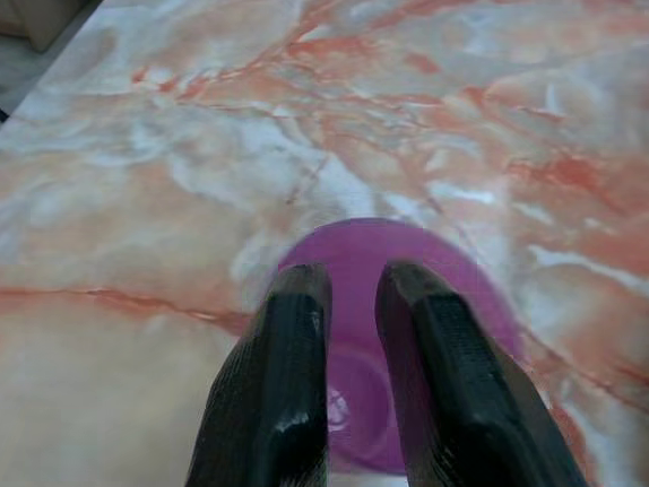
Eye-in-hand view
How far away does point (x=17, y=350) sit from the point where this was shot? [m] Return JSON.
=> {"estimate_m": 0.203}
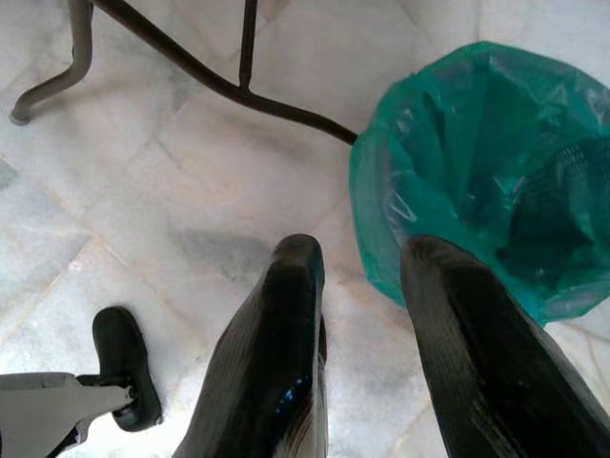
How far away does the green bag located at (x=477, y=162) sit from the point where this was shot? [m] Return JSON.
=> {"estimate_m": 0.501}
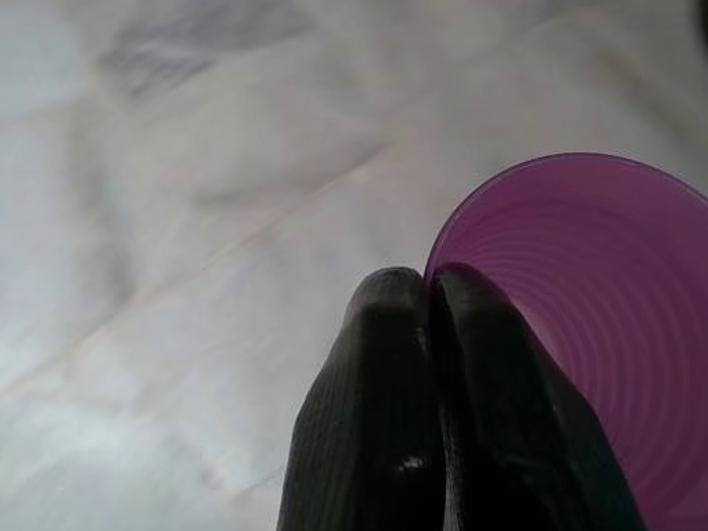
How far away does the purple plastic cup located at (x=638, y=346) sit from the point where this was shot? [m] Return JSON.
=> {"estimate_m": 0.128}
